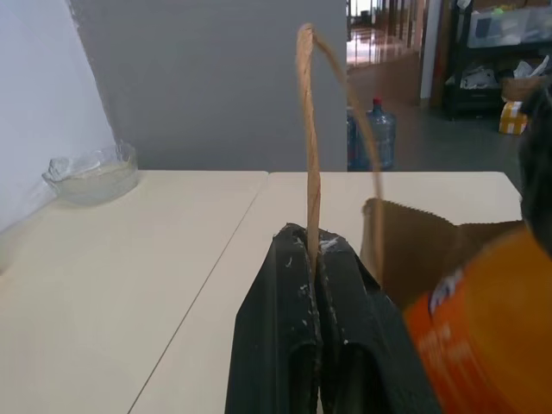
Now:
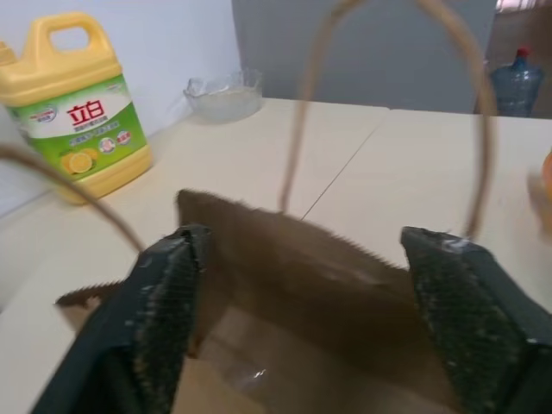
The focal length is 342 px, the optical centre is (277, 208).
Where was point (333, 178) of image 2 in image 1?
[217, 258]
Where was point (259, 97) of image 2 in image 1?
[135, 172]
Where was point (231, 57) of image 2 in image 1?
[101, 130]
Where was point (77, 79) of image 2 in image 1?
out of view
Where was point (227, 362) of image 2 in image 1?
out of view
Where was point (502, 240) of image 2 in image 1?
hidden
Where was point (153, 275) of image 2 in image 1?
on the gripper
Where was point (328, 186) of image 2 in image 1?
[212, 268]
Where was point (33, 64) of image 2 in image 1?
out of view
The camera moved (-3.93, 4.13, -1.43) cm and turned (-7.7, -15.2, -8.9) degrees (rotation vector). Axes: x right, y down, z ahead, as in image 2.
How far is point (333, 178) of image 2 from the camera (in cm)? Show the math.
Same point in image 1: (217, 258)
Lens distortion: small
With the camera's turn undone = (217, 258) rotated by (7.7, 15.2, 8.9) degrees = (305, 209)
Parallax in y = 209 - 178 = 31 px
Pixels from centre = 209 - 208 = 1 px
Depth = (focal length × move down - pixels from centre × move ahead) / parallax = (342 × 4.13 - 1 × (-1.43)) / 31 = (1412.46 - (-1.43)) / 31 = 1413.89 / 31 = 45.6 cm
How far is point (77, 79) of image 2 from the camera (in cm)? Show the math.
Same point in image 1: out of view, so can't triangulate
Depth ≈ 42.2 cm
